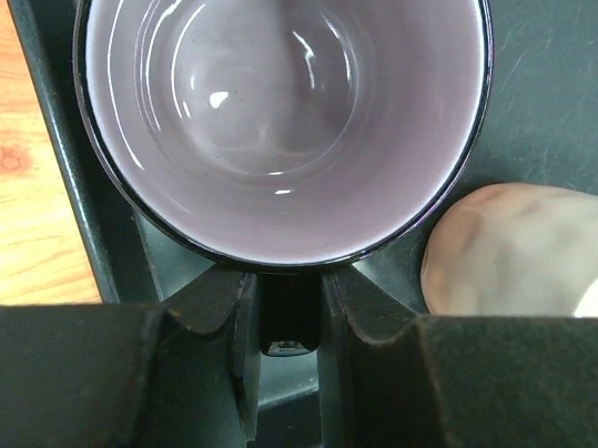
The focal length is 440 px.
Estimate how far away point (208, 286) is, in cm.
9.2
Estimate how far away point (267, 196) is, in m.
0.13
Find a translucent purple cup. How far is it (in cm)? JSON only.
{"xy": [286, 82], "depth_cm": 13.8}
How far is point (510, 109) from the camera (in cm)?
20.5
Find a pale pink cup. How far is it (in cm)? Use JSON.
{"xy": [530, 247], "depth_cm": 13.9}
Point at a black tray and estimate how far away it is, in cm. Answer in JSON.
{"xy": [565, 49], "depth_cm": 20.6}
